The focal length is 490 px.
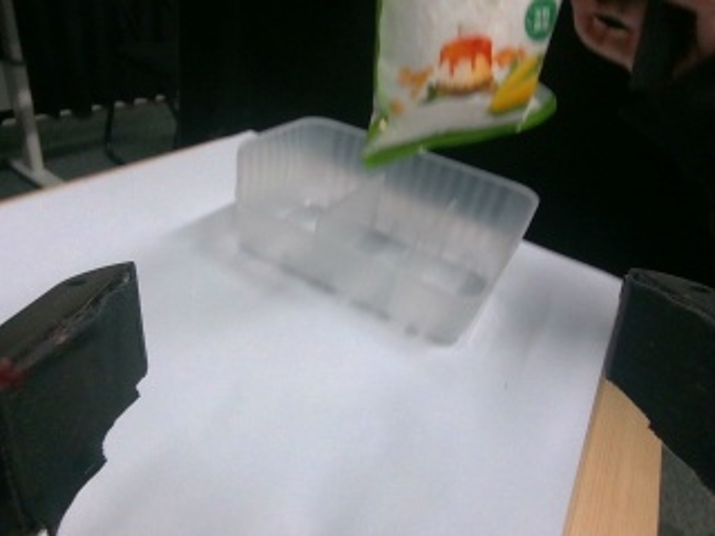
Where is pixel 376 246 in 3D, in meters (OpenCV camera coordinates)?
(0.018, -0.021, 0.476)

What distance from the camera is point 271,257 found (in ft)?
1.380

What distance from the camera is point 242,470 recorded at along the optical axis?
10.28 inches

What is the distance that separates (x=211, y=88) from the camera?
149.1 cm

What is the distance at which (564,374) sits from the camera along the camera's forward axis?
14.97 inches

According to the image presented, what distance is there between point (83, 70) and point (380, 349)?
2463 mm

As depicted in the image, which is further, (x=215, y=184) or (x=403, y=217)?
(x=215, y=184)

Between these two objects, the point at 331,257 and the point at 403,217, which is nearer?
the point at 331,257

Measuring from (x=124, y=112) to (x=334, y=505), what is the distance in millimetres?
2596

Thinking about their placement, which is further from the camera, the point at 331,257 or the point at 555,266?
the point at 555,266

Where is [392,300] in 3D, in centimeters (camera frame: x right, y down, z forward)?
(2.6, 2.5, 38.1)

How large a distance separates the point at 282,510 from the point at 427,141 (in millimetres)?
243

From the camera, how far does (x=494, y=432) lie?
0.319 m

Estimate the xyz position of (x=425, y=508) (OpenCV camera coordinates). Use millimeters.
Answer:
(37, 131, 265)

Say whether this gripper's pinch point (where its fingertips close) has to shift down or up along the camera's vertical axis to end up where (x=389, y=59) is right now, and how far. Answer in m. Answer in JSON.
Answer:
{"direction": "up", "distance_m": 0.137}

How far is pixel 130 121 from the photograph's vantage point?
2.293 m

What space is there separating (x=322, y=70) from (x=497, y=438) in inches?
48.13

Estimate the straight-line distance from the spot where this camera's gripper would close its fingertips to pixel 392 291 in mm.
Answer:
263

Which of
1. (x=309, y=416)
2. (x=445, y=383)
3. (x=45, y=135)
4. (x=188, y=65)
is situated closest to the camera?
(x=309, y=416)

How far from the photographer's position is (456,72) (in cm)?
30.2

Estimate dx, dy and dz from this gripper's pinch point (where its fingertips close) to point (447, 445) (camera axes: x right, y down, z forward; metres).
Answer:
(0.052, 0.102, 0.189)

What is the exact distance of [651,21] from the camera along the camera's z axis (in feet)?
1.028

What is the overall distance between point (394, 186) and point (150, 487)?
0.334m

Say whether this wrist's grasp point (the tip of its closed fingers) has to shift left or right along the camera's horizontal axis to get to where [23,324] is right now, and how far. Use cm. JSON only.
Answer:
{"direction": "left", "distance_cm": 4.9}

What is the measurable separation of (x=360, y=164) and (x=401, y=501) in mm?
319

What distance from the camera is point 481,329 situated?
40.7 cm

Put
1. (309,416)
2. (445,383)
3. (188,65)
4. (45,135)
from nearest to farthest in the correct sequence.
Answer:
(309,416)
(445,383)
(188,65)
(45,135)
